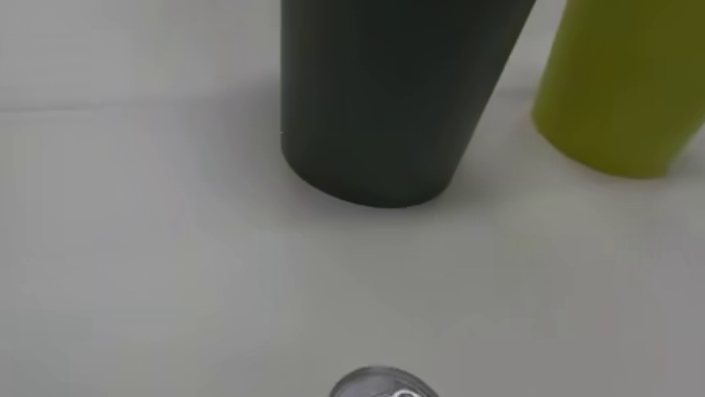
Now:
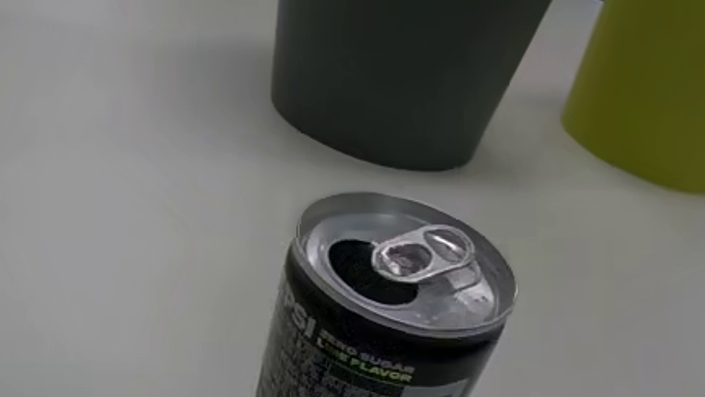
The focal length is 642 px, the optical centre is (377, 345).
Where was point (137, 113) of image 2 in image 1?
[179, 190]
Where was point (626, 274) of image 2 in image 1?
[575, 284]
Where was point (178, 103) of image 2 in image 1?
[208, 171]
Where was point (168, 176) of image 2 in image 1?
[214, 254]
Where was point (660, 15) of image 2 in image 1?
[609, 39]
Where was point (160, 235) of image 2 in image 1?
[218, 313]
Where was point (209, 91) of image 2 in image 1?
[230, 152]
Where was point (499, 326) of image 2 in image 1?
out of view
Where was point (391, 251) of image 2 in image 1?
out of view
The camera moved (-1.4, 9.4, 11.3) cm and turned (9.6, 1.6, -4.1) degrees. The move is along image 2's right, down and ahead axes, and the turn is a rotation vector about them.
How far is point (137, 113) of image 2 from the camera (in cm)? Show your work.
In image 1: (179, 190)
Lens distortion: small
Corrected for the turn = (179, 190) rotated by (-9.6, -1.6, 4.1) degrees = (173, 285)
Shift in y = 285 - 113 = 172 px
Pixels from centre = 285 - 345 = -60 px
Depth = (focal length × move down - pixels from centre × move ahead) / shift = (642 × 9.4 - (-60) × 11.3) / 172 = (6034.8 - (-678)) / 172 = 6712.8 / 172 = 39.0 cm
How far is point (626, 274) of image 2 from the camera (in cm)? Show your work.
In image 1: (575, 284)
Lens distortion: small
Corrected for the turn = (575, 284) rotated by (-9.6, -1.6, 4.1) degrees = (555, 405)
Shift in y = 405 - 274 = 131 px
Pixels from centre = 405 - 345 = 60 px
Depth = (focal length × move down - pixels from centre × move ahead) / shift = (642 × 9.4 - 60 × 11.3) / 131 = (6034.8 - 678) / 131 = 5356.8 / 131 = 40.9 cm
